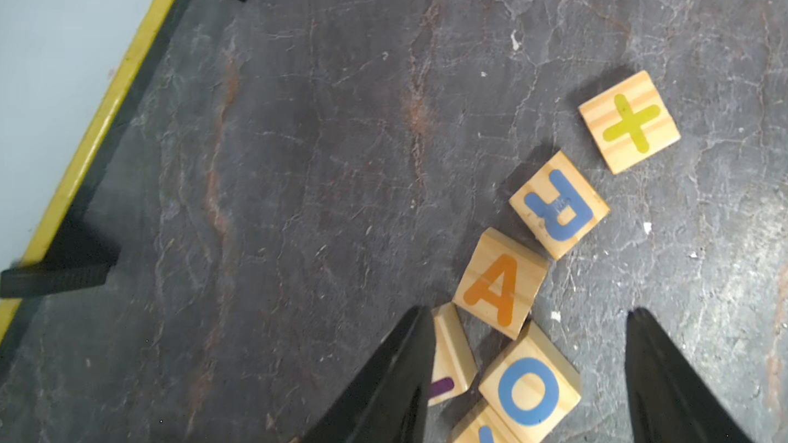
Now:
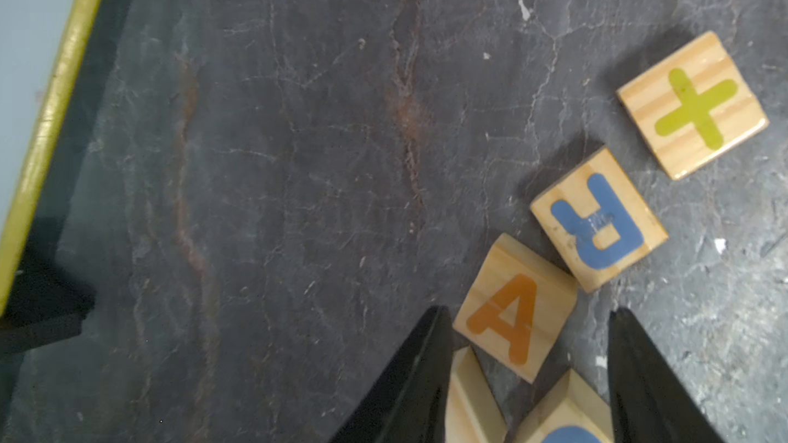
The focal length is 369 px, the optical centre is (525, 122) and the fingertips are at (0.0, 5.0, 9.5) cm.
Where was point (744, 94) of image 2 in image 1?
[665, 115]
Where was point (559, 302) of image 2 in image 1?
[534, 274]
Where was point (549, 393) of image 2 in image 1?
[514, 340]
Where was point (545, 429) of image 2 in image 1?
[508, 361]
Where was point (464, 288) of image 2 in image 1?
[455, 258]
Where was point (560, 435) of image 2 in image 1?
[520, 365]
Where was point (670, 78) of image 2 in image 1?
[615, 100]
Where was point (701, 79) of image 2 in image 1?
[636, 103]
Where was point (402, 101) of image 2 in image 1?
[414, 103]
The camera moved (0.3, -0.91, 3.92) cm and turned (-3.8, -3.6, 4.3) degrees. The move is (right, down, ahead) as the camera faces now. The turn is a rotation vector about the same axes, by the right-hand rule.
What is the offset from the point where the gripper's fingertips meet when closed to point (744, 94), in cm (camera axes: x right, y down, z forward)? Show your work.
Same point in image 1: (665, 115)
Lens distortion: small
Without the rotation = (665, 115) rotated by (3.8, 3.6, -4.3) degrees = (691, 78)
Disparity in x = 691 - 744 = -53 px
Pixels from centre = 691 - 525 = 166 px
Depth = (focal length * move right - pixels from centre * move ahead) / disparity = (369 * 0.3 - 166 * 3.92) / (-53) = (110.7 - 650.72) / (-53) = -540.02 / (-53) = 10.2 cm
Right of the camera = (x - centre x) * depth / focal length = (744 - 525) * 10.2 / 369 = 6.1 cm
Down from the camera = (y - centre y) * depth / focal length = (94 - 122) * 10.2 / 369 = -0.8 cm
Offset = (right, down, depth) - fingertips = (6.1, -0.8, 10.2) - (0.0, 5.0, 9.5) = (6.1, -5.8, 0.7) cm
Between the fingers? no
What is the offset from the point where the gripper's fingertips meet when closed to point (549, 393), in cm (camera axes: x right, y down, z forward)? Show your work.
Same point in image 1: (514, 340)
Lens distortion: small
Without the rotation = (514, 340) rotated by (3.8, 3.6, -4.3) degrees = (552, 308)
Disparity in y = 308 - 393 = -85 px
Pixels from centre = 308 - 122 = 186 px
Depth = (focal length * move down - pixels from centre * move ahead) / disparity = (369 * (-0.91) - 186 * 3.92) / (-85) = (-335.79 - 729.12) / (-85) = -1064.91 / (-85) = 12.5 cm
Right of the camera ~ 0.8 cm
Down from the camera ~ 8.6 cm
Offset = (right, down, depth) - fingertips = (0.8, 8.6, 12.5) - (0.0, 5.0, 9.5) = (0.8, 3.6, 3.0) cm
Between the fingers? no
